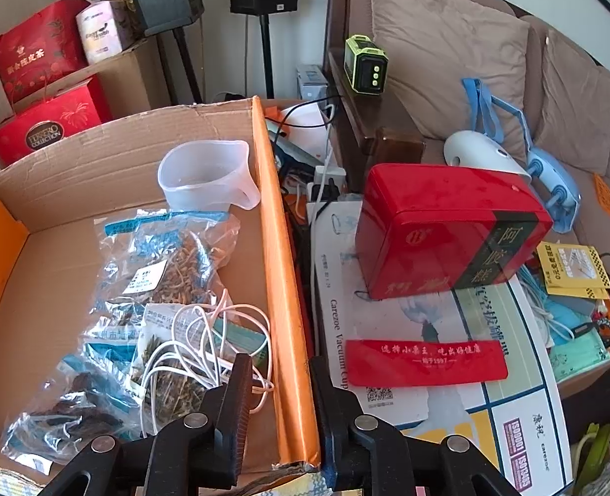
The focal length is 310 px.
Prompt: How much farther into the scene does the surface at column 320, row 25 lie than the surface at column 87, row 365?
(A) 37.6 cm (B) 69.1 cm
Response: B

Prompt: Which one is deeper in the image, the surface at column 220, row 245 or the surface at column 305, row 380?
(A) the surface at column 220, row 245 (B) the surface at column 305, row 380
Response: A

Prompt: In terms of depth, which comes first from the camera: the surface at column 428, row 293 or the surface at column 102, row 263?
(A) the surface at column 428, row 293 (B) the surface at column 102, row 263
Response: B

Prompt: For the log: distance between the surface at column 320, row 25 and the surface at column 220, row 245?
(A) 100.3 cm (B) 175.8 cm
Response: A

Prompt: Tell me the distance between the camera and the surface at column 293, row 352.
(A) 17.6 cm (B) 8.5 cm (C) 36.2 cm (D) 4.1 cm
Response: B

